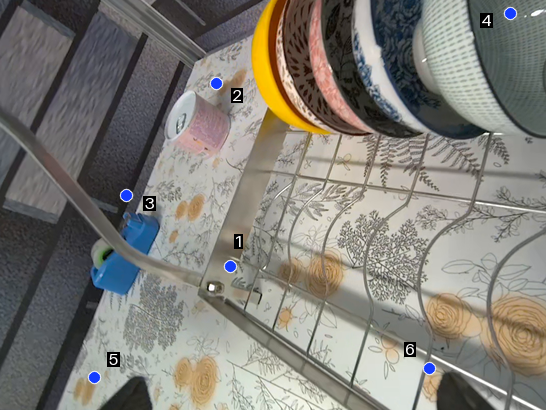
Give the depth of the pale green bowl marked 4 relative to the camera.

18.0cm.

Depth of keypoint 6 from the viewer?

21.2cm.

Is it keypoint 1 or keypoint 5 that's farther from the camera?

Keypoint 5.

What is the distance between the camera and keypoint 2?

60.2cm.

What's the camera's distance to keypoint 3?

69.7cm.

